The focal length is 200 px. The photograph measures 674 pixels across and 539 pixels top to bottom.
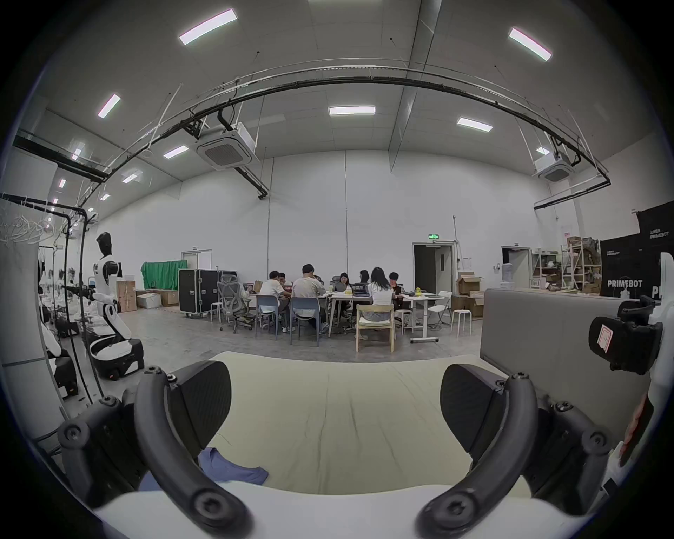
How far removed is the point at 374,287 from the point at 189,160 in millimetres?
8017

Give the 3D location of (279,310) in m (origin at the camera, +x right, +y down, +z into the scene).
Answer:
(-1.062, 0.734, 3.531)

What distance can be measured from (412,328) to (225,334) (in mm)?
3723

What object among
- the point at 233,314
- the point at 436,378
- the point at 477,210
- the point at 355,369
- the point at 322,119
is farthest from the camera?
the point at 477,210

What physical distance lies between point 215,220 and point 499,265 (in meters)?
10.72

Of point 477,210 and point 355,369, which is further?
point 477,210

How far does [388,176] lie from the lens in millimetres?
6137

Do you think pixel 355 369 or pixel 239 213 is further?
pixel 239 213

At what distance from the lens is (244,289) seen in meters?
4.05

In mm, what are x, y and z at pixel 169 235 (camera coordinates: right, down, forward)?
(-7430, -1533, 6702)

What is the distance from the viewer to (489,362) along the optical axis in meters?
1.02

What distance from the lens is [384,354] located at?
2647mm

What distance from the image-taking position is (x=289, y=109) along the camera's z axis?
13.515 ft

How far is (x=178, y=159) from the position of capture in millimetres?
5183

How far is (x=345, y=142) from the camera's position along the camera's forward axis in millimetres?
5837

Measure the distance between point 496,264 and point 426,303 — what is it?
17.178 ft

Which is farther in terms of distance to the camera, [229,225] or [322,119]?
[229,225]

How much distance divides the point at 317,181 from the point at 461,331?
605.5 centimetres

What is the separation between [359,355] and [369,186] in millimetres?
5376

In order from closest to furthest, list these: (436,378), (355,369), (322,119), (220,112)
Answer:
(436,378), (355,369), (220,112), (322,119)

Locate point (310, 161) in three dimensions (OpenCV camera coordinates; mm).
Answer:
(-949, -3877, 6355)

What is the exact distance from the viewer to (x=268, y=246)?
633.4 cm

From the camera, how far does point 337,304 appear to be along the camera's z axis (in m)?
4.39
